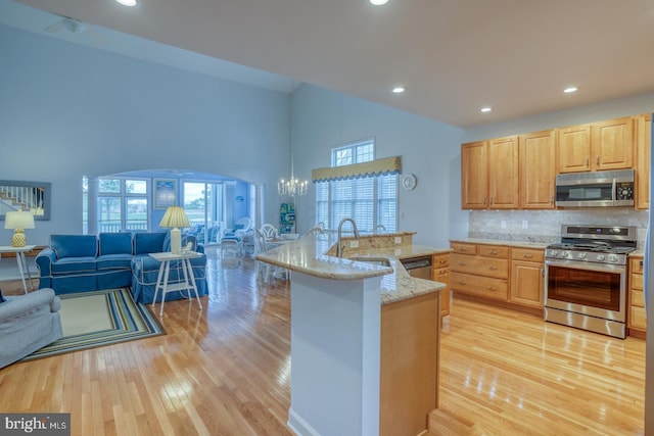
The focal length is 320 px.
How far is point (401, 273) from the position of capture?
238 cm

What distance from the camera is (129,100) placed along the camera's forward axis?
716cm

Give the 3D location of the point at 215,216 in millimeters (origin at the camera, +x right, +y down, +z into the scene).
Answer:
(-3959, -36, 11430)

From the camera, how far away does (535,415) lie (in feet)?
7.02

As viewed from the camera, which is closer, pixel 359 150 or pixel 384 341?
pixel 384 341

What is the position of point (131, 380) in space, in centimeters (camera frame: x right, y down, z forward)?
(-156, 129, 257)

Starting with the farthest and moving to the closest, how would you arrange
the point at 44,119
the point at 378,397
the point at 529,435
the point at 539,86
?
1. the point at 44,119
2. the point at 539,86
3. the point at 529,435
4. the point at 378,397

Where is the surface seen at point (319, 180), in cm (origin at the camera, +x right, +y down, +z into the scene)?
(-20, -99, 843)

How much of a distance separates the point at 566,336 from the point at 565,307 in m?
0.40

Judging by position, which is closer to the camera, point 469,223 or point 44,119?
point 469,223

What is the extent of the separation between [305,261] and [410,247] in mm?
2468

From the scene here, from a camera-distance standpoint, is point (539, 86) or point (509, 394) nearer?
point (509, 394)

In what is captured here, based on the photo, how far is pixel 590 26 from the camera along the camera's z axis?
2.27 meters

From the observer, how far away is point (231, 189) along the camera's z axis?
11.3m

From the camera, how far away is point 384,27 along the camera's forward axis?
230cm

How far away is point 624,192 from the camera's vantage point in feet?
11.7

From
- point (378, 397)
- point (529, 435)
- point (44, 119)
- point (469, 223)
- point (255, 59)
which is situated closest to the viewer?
point (378, 397)

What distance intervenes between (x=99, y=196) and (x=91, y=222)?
2.62 meters

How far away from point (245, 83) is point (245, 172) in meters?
2.38

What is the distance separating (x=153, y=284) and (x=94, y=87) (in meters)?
4.90

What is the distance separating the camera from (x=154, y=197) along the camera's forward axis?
10.2 meters

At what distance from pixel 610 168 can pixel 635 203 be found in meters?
0.45

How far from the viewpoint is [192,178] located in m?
10.9
